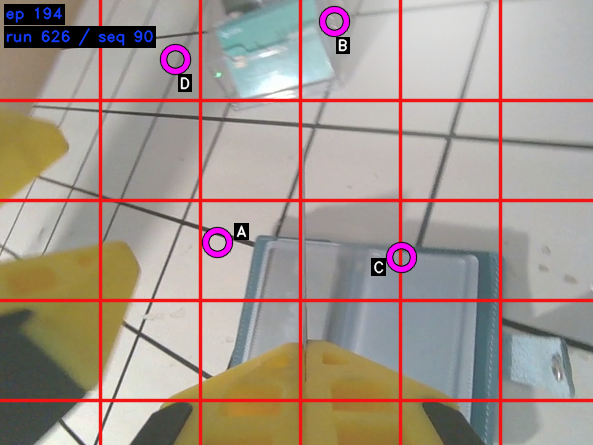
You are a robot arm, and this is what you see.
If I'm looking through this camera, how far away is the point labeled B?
Depth: 27.6cm.

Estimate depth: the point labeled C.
Depth: 21.6cm.

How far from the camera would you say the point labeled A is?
Its depth is about 29.8cm.

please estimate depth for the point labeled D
Somewhere near 40.8cm.

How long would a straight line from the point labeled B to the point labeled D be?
21.2cm or so.

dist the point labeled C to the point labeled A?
It's about 14.9cm.

